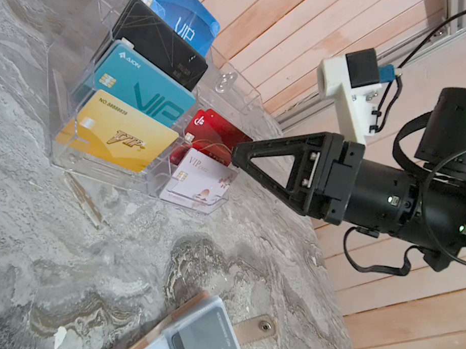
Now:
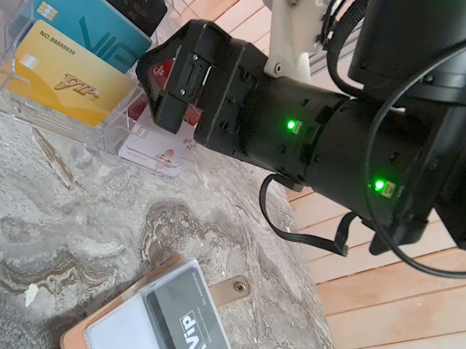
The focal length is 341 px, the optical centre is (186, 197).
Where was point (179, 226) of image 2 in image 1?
[204, 261]
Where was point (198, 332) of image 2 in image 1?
out of view
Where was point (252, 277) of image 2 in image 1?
[277, 313]
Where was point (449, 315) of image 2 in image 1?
out of view
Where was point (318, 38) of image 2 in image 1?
moved
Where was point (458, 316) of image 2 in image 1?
out of view
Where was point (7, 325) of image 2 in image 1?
out of view
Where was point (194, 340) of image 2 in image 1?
out of view
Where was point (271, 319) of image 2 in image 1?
out of view
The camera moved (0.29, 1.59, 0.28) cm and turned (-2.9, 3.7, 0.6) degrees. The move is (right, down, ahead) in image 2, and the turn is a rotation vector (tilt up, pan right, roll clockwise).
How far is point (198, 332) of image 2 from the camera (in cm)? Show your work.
Same point in image 1: out of view, so can't triangulate
Depth by eye: about 27.9 cm
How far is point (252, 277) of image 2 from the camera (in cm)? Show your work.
Same point in image 1: (277, 313)
Lens distortion: small, but non-square pixels can throw off triangulation
Depth by eye: about 45.9 cm
